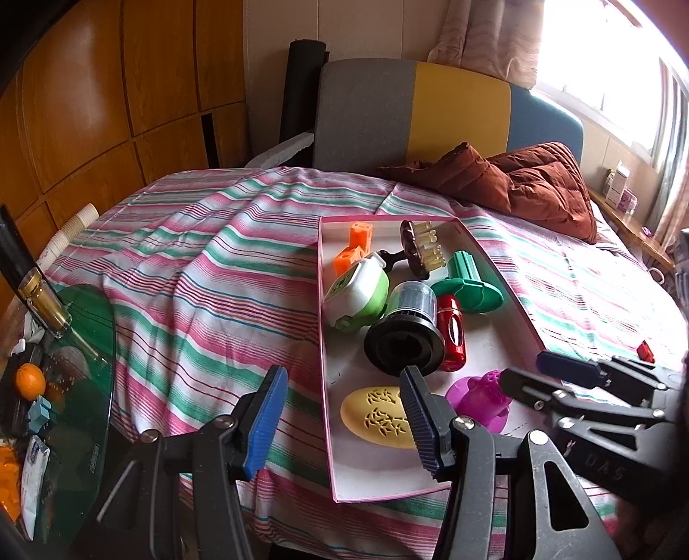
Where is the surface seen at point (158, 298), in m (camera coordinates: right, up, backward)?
(-0.218, 0.004, -0.261)

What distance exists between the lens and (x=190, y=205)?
40.1 cm

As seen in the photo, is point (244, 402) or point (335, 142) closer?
point (244, 402)

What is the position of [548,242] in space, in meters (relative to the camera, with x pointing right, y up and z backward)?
(0.385, 0.110, -0.376)

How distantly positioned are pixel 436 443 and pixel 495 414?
4.48 inches

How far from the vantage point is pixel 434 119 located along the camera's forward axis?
76.1 cm

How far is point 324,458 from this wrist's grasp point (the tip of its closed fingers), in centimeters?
7.7

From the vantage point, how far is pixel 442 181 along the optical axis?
1.395 feet

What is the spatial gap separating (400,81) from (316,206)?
778 millimetres

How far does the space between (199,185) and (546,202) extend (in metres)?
0.76

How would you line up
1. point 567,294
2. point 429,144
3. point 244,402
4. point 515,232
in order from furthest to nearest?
point 429,144
point 515,232
point 567,294
point 244,402

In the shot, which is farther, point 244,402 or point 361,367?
point 361,367

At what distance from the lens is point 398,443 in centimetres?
14.5

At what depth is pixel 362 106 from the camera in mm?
808

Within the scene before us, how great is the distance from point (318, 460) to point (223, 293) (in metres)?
0.20

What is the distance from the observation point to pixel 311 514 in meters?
0.13

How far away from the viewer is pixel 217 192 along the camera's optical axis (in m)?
0.43

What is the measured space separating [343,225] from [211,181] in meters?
0.42

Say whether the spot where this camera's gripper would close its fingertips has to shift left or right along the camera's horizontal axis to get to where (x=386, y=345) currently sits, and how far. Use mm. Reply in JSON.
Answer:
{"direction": "right", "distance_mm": 32}

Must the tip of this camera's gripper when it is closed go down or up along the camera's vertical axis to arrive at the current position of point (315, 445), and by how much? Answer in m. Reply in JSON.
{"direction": "down", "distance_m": 0.064}

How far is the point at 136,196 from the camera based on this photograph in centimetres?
52.9

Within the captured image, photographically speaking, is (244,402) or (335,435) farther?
(335,435)

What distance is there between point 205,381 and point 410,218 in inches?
11.78

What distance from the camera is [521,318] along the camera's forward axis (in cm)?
21.2

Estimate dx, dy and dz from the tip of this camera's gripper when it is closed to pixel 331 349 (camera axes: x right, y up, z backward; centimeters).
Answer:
(-0.9, -0.5, -8.8)

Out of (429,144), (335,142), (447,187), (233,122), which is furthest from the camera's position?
(233,122)

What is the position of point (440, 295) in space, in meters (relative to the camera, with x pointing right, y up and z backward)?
(0.091, 0.005, -0.235)
